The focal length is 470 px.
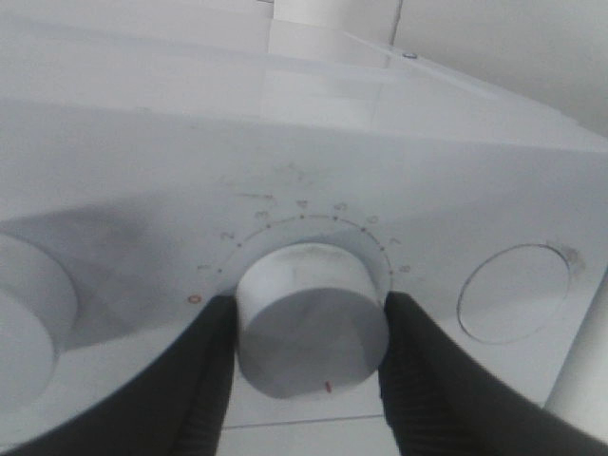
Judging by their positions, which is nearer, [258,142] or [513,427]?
[513,427]

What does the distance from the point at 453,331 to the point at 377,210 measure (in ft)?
0.160

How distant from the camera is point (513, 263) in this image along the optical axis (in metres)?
0.127

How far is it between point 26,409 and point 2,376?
3.1cm

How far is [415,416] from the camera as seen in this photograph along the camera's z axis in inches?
3.55

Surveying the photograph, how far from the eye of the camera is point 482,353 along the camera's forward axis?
5.54 inches

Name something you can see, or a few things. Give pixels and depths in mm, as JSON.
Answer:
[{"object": "round button", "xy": [513, 294], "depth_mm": 132}]

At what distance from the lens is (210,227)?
10.6 cm

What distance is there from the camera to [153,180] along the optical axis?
10.0 centimetres

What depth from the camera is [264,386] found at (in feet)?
0.351

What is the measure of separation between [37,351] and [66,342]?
1.8 centimetres

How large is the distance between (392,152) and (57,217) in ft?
0.242

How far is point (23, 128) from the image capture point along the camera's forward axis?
0.310 feet

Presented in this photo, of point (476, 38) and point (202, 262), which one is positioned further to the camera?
point (476, 38)

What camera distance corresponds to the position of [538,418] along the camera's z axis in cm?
7.0

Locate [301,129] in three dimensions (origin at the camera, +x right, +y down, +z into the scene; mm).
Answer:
(-1, -17, 99)

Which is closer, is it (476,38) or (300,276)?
(300,276)

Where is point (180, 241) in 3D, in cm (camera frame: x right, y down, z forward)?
(-2.8, 0.7, 10.7)
